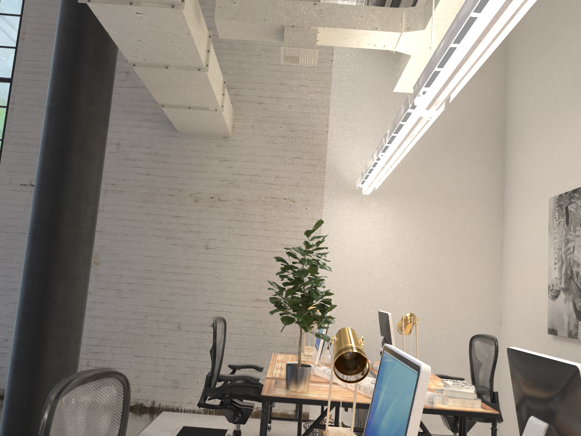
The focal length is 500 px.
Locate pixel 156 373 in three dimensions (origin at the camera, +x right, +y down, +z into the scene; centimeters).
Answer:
(-142, 156, 532)

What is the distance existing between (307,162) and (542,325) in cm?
283

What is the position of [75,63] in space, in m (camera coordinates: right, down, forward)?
(-1.82, -1.37, 4.26)

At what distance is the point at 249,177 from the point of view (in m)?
5.58

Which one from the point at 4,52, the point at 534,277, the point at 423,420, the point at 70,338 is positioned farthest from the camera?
the point at 4,52

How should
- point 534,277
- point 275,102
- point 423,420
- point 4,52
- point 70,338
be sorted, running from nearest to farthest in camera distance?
1. point 70,338
2. point 534,277
3. point 423,420
4. point 275,102
5. point 4,52

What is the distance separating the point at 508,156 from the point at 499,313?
1.70 m

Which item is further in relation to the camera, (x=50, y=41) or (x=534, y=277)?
(x=50, y=41)

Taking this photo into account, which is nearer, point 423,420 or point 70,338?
point 70,338

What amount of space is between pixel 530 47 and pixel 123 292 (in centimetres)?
497

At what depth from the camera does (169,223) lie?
18.1ft

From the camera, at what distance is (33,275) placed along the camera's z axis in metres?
4.04

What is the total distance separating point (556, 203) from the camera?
14.2 ft

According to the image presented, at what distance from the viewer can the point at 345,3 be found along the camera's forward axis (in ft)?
18.7

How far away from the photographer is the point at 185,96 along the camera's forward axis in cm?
451

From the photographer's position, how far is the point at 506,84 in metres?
5.69

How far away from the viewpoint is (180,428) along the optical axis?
4.68 m

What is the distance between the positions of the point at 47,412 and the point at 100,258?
4.58m

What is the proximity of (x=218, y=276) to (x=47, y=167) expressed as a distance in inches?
80.9

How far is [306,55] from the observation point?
11.2 ft

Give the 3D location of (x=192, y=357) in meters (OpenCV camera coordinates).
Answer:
(-1.04, 1.40, 5.34)

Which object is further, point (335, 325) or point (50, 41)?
point (50, 41)

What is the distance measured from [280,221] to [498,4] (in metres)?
3.89
